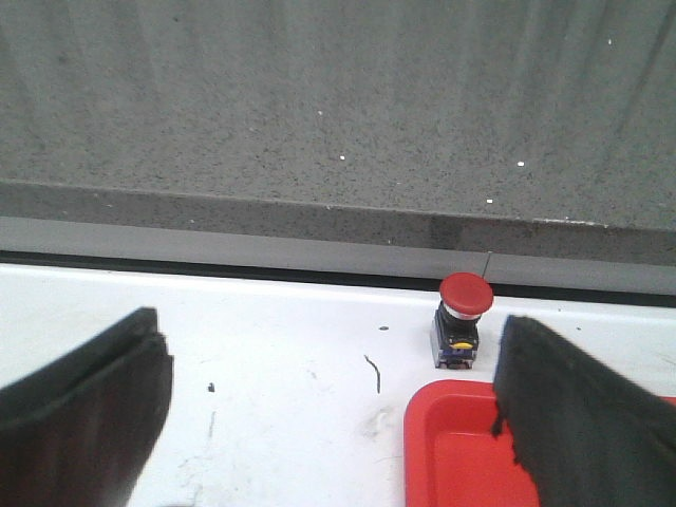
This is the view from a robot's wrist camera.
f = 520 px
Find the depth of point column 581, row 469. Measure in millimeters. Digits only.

84

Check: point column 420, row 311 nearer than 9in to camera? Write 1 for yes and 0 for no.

0

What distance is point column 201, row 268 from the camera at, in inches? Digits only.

19.5

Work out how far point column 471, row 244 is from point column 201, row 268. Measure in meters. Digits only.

0.251

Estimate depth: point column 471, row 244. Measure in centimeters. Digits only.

43.6

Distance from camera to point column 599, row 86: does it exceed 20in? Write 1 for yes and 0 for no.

1

